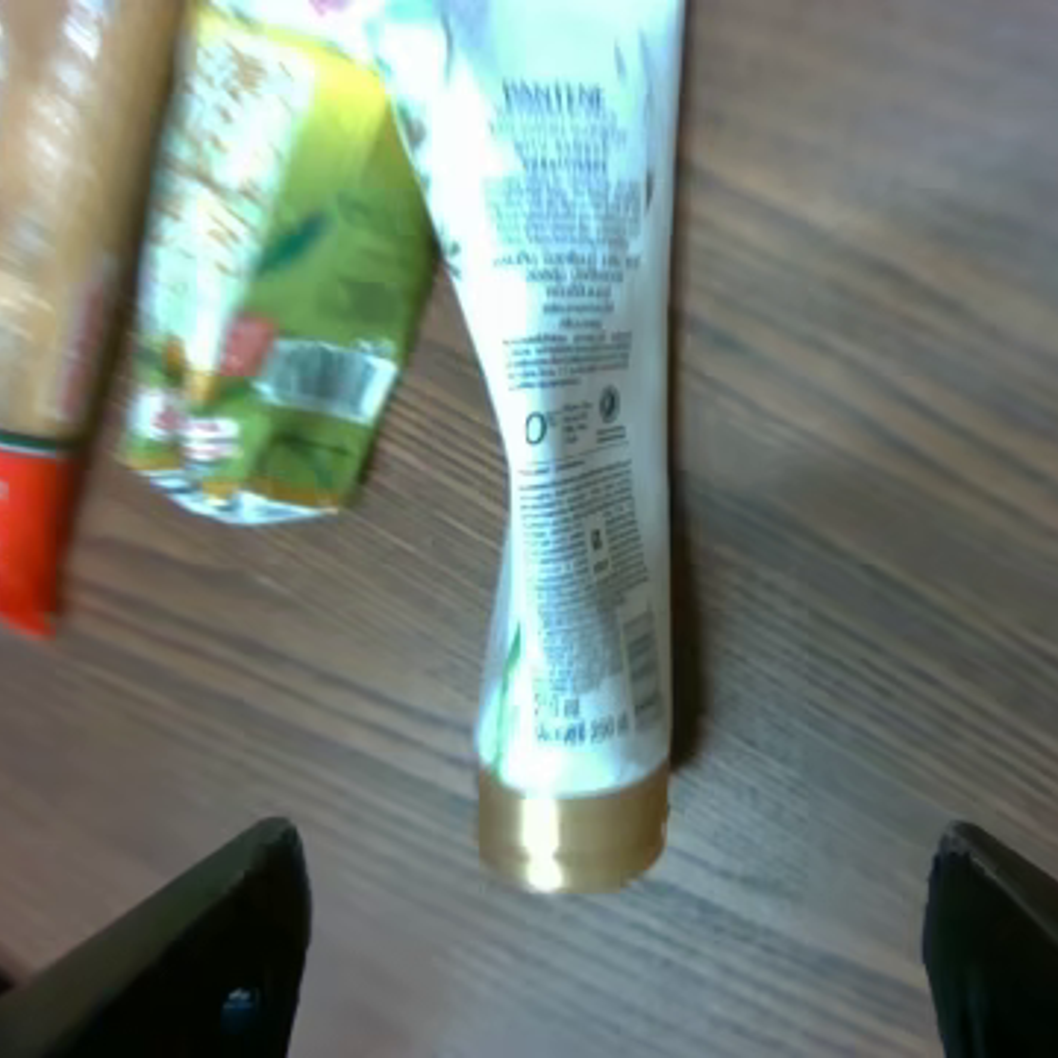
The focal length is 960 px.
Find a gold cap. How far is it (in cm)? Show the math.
Pixel: (565, 841)
Opposite edges: (480, 832), (665, 829)
Apparent size = √((665 − 480)² + (832 − 829)²) = 185 px
Physical size ≈ 4.3 cm
Depth = focal length × physical size ÷ apparent size = 960 × 4.3 ÷ 185 = 22.3 cm
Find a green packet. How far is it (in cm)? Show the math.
Pixel: (283, 292)
Opposite edges: (145, 247), (422, 303)
Apparent size = √((422 − 145)² + (303 − 247)²) = 283 px
Physical size ≈ 6.4 cm
Depth = focal length × physical size ÷ apparent size = 960 × 6.4 ÷ 283 = 21.7 cm
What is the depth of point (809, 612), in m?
0.23
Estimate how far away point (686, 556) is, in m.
0.24
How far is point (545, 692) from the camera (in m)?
0.20
